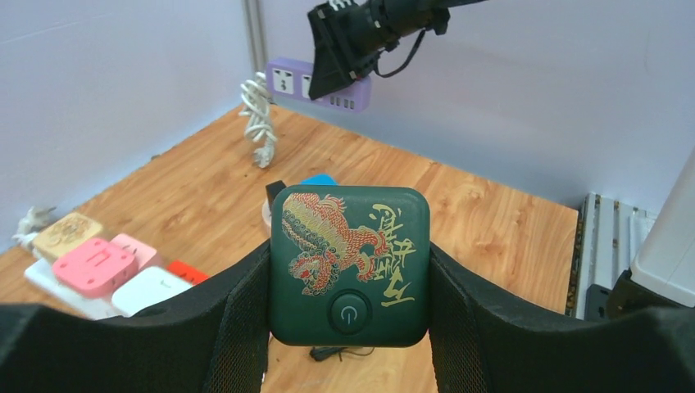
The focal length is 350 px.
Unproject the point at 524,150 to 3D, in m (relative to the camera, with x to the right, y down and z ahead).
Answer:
(0.311, -0.091, 0.643)

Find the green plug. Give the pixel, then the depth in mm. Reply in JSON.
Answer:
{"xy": [351, 245], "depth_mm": 119}

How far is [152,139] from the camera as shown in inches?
25.55

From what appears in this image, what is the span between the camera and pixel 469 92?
0.63 m

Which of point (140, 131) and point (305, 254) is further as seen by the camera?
point (140, 131)

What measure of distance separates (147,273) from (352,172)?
376mm

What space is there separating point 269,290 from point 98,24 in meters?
0.59

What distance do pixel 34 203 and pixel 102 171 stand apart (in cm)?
10.3

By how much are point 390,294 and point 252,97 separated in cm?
52.4

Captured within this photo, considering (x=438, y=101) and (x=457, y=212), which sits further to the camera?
(x=438, y=101)

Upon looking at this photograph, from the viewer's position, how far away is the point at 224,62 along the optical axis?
731 millimetres

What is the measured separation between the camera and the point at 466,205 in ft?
1.94

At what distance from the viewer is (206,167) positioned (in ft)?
2.08

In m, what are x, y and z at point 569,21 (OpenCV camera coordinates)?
(0.307, -0.255, 0.499)

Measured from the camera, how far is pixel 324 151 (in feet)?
2.23

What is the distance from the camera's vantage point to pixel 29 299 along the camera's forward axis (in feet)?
1.45

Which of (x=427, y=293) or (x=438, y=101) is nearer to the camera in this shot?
(x=427, y=293)

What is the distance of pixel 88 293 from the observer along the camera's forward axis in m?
0.34
